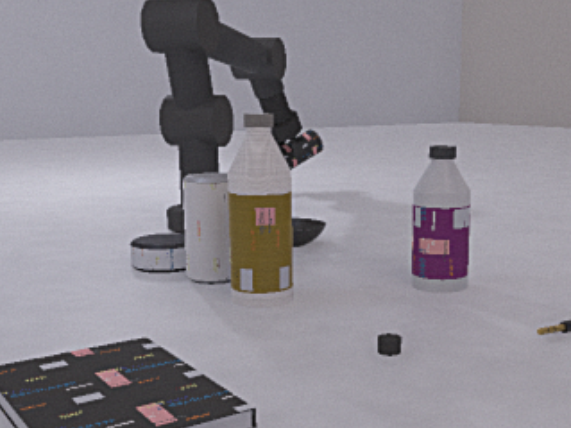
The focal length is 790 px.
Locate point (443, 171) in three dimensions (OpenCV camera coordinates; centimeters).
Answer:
(17.2, -4.7, 84.9)

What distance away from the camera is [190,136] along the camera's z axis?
1226 millimetres

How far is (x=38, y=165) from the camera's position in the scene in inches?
90.83

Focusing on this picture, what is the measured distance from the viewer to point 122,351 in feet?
2.118

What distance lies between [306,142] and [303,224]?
0.504 m

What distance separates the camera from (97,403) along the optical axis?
1.774 feet

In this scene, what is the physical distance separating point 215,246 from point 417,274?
232 millimetres

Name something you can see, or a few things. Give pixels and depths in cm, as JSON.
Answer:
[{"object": "can", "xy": [160, 253], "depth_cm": 97.1}, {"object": "book", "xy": [113, 407], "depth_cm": 53.4}, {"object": "bottle", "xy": [441, 224], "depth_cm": 84.4}]

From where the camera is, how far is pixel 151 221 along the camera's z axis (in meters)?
1.356

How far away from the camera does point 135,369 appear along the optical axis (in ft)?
1.980

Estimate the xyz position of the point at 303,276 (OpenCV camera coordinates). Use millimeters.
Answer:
(22, 75, 945)

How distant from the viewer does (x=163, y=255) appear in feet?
3.186

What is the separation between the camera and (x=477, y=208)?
1448mm

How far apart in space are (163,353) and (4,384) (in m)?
0.117
